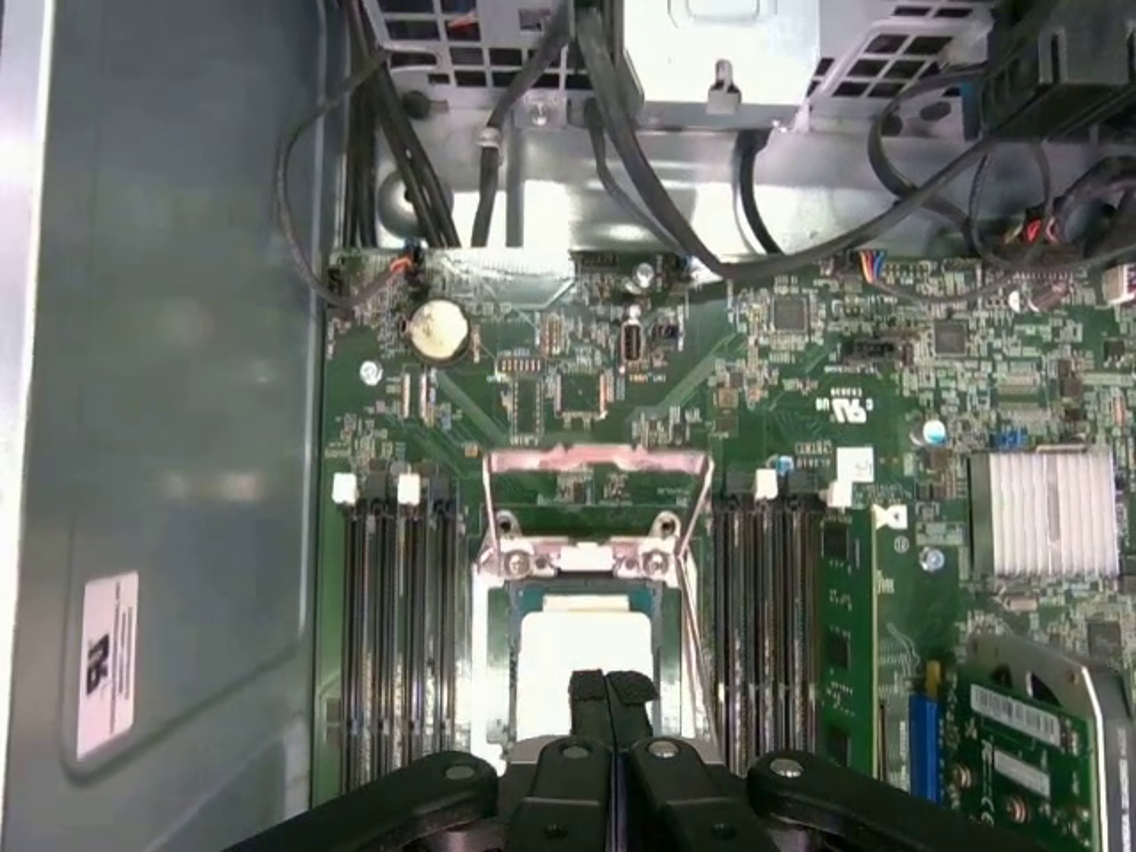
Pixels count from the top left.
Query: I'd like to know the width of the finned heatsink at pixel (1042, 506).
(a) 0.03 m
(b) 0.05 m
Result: (b) 0.05 m
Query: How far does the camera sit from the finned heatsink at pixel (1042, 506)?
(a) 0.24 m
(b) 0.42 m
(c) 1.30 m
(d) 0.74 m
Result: (a) 0.24 m
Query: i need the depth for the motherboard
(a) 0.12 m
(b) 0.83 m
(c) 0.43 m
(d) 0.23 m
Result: (d) 0.23 m
